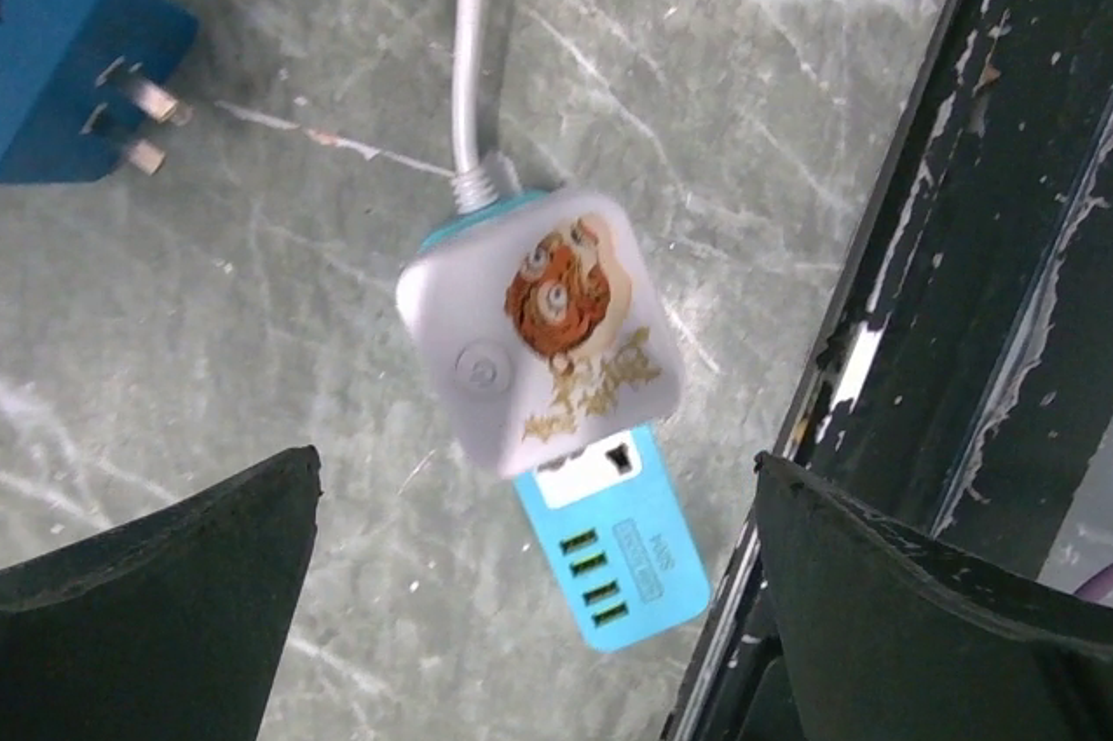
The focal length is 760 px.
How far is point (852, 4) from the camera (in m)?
0.249
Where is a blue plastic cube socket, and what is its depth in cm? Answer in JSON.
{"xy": [614, 539], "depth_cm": 25.7}
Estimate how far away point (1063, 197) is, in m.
0.276
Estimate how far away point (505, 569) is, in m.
0.289
